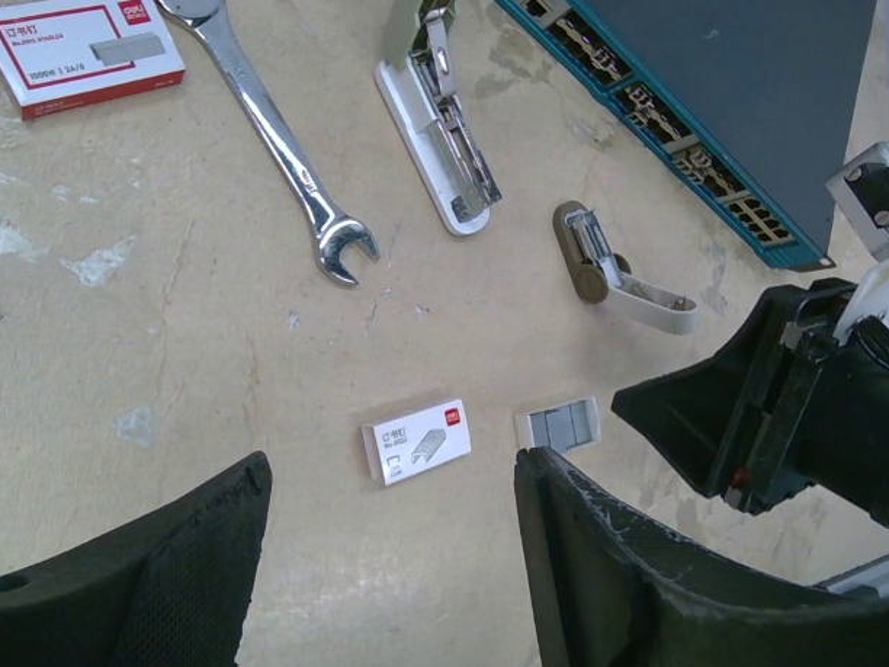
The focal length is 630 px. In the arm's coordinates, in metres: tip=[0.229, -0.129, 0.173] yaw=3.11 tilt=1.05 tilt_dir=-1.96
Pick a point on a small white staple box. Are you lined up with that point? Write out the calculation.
Small white staple box: pixel (420, 439)
Where the gripper would land if lowered straight down: (233, 445)
Error right in the picture ≈ 0.090 m
Error up in the picture ≈ 0.003 m
Picture right, in the arm's axes = (cos(yaw), sin(yaw)) = (cos(3.11), sin(3.11)) = (-1.000, 0.032)
Picture up, in the arm's axes = (-sin(yaw), cos(yaw)) = (-0.032, -1.000)
Move = error right × picture right + error up × picture up = 0.090 × (-1.000, 0.032) + 0.003 × (-0.032, -1.000) = (-0.090, 0.000) m
Target = tip + move = (0.229, -0.129) + (-0.090, 0.000) = (0.139, -0.129) m
Distance to move = √((-0.090)² + 0.000²) = 0.090 m
Lined up (within 0.02 m)? 0.090 ≥ 0.02, so no
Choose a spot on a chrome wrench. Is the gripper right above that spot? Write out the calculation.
Chrome wrench: pixel (343, 228)
Where the gripper would land if lowered straight down: (233, 445)
Error right in the picture ≈ 0.049 m
Error up in the picture ≈ 0.109 m
Picture right, in the arm's axes = (cos(yaw), sin(yaw)) = (cos(3.11), sin(3.11)) = (-1.000, 0.032)
Picture up, in the arm's axes = (-sin(yaw), cos(yaw)) = (-0.032, -1.000)
Move = error right × picture right + error up × picture up = 0.049 × (-1.000, 0.032) + 0.109 × (-0.032, -1.000) = (-0.052, -0.107) m
Target = tip + move = (0.229, -0.129) + (-0.052, -0.107) = (0.177, -0.236) m
Distance to move = √((-0.052)² + (-0.107)²) = 0.119 m
Lined up (within 0.02 m)? 0.119 ≥ 0.02, so no
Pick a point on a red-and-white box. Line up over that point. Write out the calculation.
Red-and-white box: pixel (82, 51)
Where the gripper would land if lowered straight down: (233, 445)
Error right in the picture ≈ -0.072 m
Error up in the picture ≈ 0.159 m
Picture right, in the arm's axes = (cos(yaw), sin(yaw)) = (cos(3.11), sin(3.11)) = (-1.000, 0.032)
Picture up, in the arm's axes = (-sin(yaw), cos(yaw)) = (-0.032, -1.000)
Move = error right × picture right + error up × picture up = -0.072 × (-1.000, 0.032) + 0.159 × (-0.032, -1.000) = (0.067, -0.161) m
Target = tip + move = (0.229, -0.129) + (0.067, -0.161) = (0.296, -0.290) m
Distance to move = √(0.067² + (-0.161)²) = 0.174 m
Lined up before the move (within 0.02 m)? 0.174 ≥ 0.02, so no
